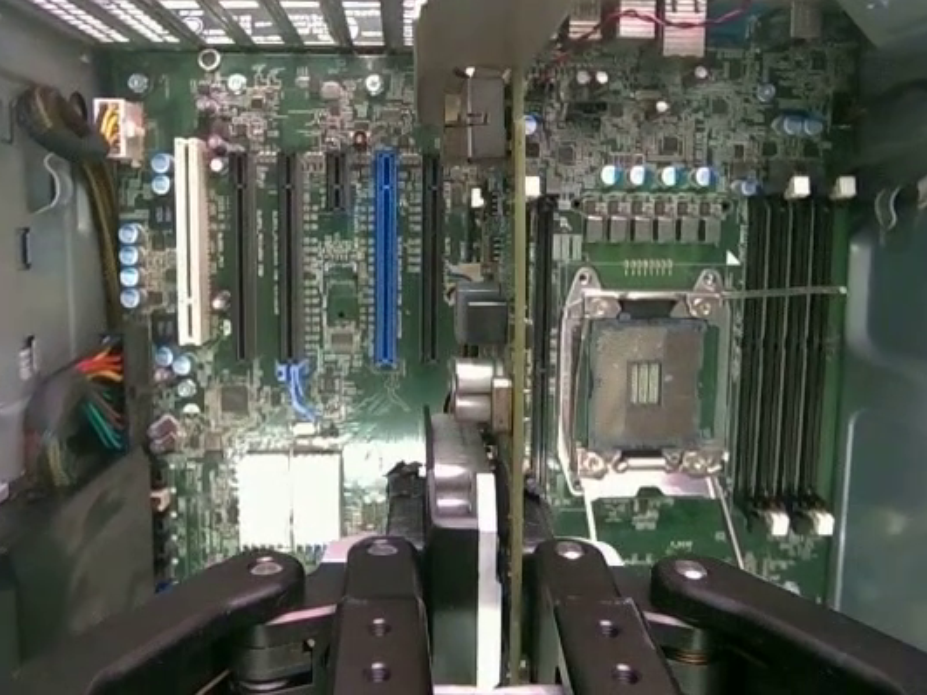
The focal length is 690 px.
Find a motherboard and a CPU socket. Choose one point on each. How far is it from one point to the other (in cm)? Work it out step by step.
Motherboard: pixel (323, 313), depth ≈ 30.2 cm
CPU socket: pixel (638, 381), depth ≈ 30.7 cm
Difference in the image plane ≈ 14.3 cm
Depth difference = 30.7 - 30.2 = 0.5 cm
Distance = sqrt(difference in the image plane^2 + depth difference^2) = sqrt(14.3^2 + 0.5^2) = 14.3 cm
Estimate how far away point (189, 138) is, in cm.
28.0
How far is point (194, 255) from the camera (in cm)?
28.5
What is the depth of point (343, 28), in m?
0.264
